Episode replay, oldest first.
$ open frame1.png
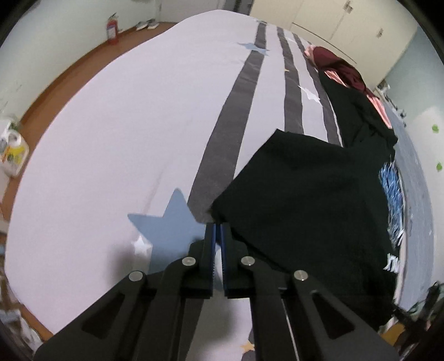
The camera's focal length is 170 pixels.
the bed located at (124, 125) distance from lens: 204 millimeters
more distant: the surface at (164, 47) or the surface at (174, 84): the surface at (164, 47)
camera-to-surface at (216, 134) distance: 225 millimeters
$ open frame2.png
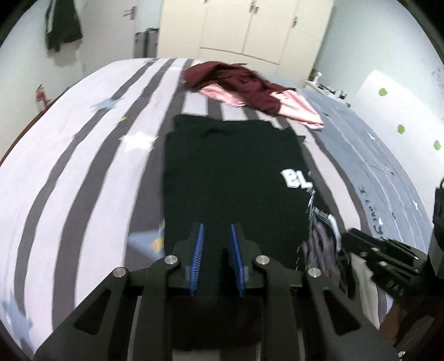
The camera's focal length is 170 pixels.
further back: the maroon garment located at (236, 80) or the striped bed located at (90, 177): the maroon garment
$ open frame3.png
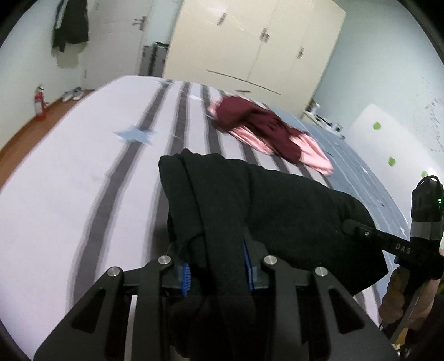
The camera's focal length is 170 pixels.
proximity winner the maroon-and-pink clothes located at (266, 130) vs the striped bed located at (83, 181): the striped bed
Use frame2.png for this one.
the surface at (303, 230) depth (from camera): 194 millimeters
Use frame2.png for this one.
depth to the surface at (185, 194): 208 millimeters
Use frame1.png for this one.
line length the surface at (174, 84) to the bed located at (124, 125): 117 millimeters
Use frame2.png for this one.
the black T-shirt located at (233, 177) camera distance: 236 millimeters
